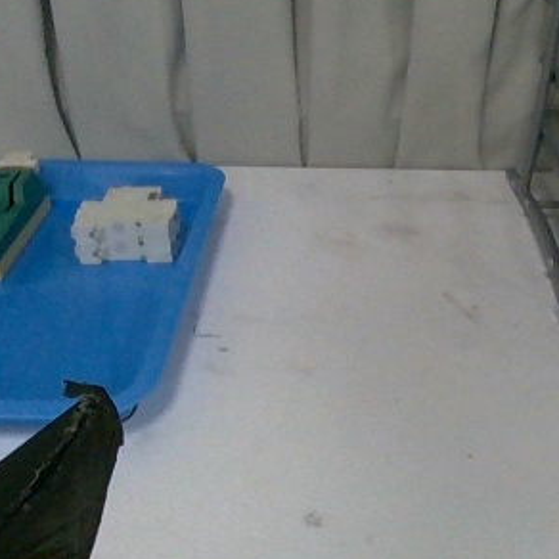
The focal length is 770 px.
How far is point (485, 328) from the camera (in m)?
0.555
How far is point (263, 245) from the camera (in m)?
0.651
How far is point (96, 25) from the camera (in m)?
0.683
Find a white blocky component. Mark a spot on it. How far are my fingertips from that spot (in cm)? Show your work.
Where the fingertips would meet: pixel (413, 404), depth ~ 10.2 cm
White blocky component: pixel (131, 223), depth ~ 60.4 cm
Forward = object depth - fingertip depth = 60.4 - 10.2 = 50.2 cm
Right of the fingertips ~ -17.9 cm
Down from the fingertips ~ -3.7 cm
Straight-line distance = sqrt(forward**2 + right**2 + down**2) = sqrt(50.2**2 + (-17.9)**2 + (-3.7)**2) = 53.4 cm
